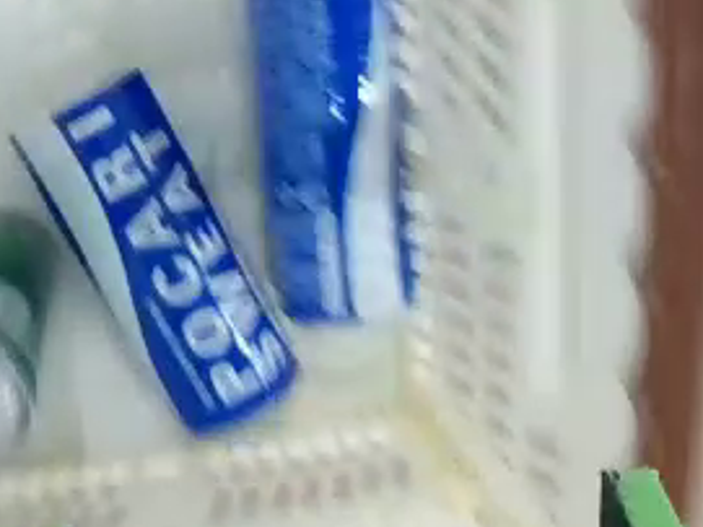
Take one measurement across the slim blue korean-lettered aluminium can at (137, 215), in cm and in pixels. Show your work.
True size ≈ 12.4 cm
Edges: (76, 104), (248, 415)
Size in the image = √((248 - 76)² + (415 - 104)²) = 355 px
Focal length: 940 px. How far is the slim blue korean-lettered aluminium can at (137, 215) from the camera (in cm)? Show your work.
Depth = focal length × true size / size in the image = 940 × 12.4 / 355 = 32.8 cm
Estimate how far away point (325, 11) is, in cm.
30.1
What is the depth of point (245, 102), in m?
0.36
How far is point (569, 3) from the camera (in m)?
0.20
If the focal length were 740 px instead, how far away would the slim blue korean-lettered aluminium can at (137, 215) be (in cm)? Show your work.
Depth = focal length × true size / size in the image = 740 × 12.4 / 355 = 25.8 cm
